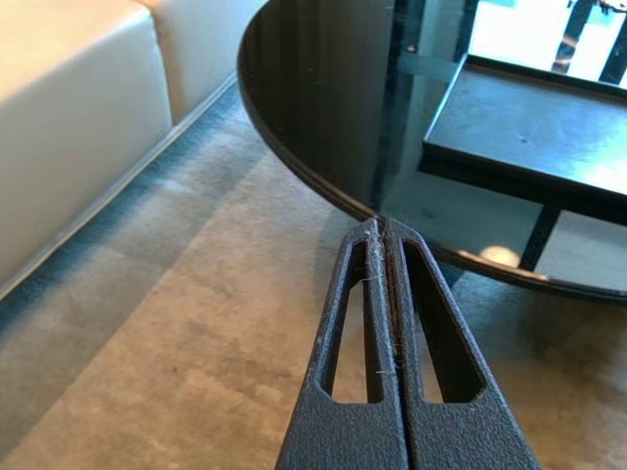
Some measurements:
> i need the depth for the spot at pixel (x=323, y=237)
~114.3 cm
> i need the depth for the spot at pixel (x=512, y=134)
~64.4 cm
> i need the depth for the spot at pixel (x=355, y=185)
~57.0 cm
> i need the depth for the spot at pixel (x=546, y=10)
~94.2 cm
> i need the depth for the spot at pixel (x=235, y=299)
~102.6 cm
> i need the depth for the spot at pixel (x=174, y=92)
~116.1 cm
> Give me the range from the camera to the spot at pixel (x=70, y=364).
~92.7 cm
